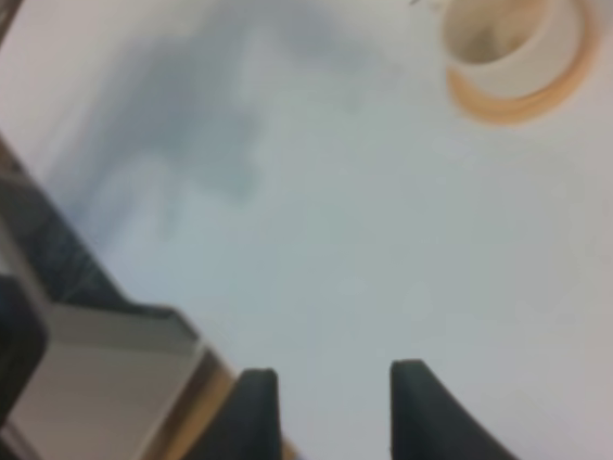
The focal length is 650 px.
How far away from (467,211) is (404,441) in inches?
9.05

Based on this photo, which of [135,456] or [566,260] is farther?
[135,456]

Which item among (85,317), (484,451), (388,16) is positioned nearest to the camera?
(484,451)

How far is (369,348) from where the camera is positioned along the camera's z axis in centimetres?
33.4

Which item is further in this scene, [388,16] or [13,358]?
[13,358]

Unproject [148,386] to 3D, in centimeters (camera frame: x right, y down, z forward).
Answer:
(-31.3, 31.0, 129.7)

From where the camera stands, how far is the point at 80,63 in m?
0.584

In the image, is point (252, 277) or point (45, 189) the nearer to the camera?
point (252, 277)

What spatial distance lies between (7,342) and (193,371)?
0.901 meters

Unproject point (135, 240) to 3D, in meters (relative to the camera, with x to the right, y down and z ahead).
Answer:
(-0.124, 0.007, 0.473)

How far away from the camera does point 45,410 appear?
1143mm

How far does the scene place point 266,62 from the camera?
1.435ft

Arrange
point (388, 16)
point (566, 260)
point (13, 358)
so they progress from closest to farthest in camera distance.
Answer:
point (566, 260) < point (388, 16) < point (13, 358)

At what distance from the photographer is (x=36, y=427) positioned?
1.152 meters

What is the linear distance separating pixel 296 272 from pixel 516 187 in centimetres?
13.1

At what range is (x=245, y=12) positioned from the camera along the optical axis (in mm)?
464

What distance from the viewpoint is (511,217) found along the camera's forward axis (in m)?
0.307

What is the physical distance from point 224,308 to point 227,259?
3.1cm

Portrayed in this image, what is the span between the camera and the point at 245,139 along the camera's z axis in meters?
0.429

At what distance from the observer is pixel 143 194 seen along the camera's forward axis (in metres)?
0.480

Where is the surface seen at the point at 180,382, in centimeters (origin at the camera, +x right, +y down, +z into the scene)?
(-26.1, 31.6, 136.1)

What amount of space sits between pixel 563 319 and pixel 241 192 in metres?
0.214

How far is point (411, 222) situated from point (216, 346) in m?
0.145
